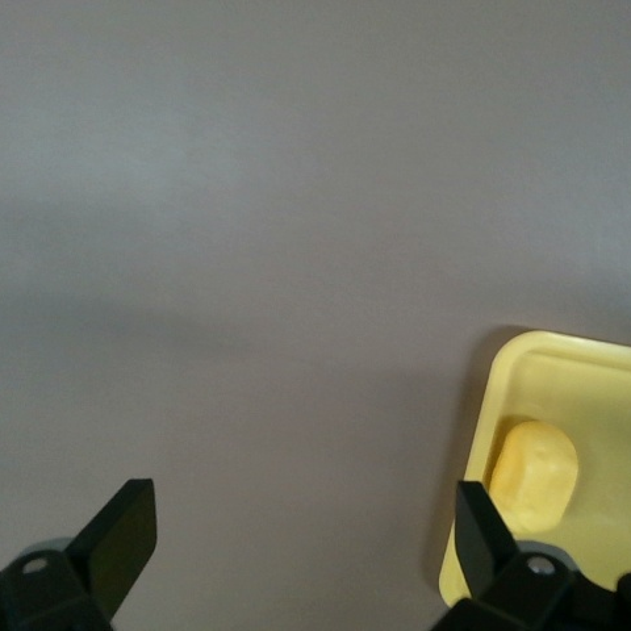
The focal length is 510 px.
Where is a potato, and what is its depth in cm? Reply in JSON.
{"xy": [531, 473], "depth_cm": 39.2}
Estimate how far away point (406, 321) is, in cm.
42.2
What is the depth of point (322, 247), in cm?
41.8
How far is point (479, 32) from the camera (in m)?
0.378
